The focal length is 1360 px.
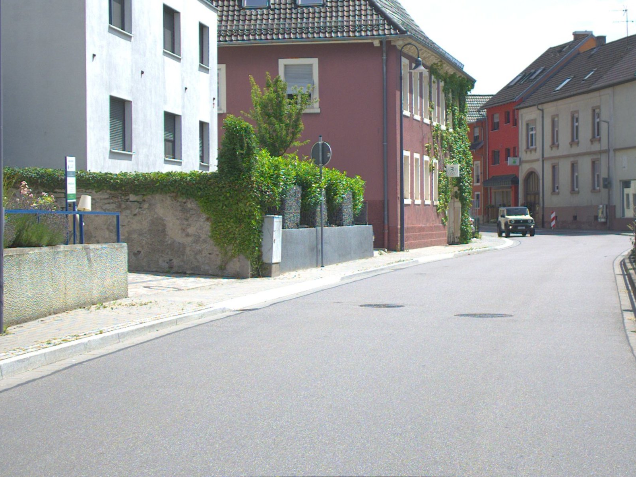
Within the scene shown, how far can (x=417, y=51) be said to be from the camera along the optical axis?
1901 inches

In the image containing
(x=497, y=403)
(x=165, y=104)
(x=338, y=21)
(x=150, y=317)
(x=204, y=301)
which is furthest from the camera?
(x=338, y=21)

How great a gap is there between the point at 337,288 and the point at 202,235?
4466mm

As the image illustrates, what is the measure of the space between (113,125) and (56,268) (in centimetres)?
1462

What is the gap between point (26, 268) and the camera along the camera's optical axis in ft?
51.4

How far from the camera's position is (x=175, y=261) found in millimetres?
27776

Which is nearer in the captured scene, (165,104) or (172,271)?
(172,271)

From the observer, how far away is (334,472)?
7808 mm

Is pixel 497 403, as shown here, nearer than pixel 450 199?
Yes

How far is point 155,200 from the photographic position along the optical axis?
27.7m

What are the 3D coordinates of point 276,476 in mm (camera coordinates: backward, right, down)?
(-7752, -238, 1340)

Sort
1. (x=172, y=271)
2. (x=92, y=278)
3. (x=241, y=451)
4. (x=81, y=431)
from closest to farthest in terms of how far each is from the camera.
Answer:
(x=241, y=451), (x=81, y=431), (x=92, y=278), (x=172, y=271)

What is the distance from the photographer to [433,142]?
51.2m

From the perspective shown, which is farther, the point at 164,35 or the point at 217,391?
the point at 164,35

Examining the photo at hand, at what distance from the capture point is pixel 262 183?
2780 cm

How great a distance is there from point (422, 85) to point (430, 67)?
127 inches

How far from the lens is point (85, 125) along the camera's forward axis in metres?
29.9

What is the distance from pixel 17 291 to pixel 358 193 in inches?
912

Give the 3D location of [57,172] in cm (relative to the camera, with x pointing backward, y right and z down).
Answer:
(-2751, -525, -132)

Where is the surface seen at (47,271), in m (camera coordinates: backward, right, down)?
(-16.45, -3.26, 0.40)

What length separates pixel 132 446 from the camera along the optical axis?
846 centimetres

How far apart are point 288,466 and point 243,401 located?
2.81 metres

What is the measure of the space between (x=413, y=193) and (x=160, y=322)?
101ft
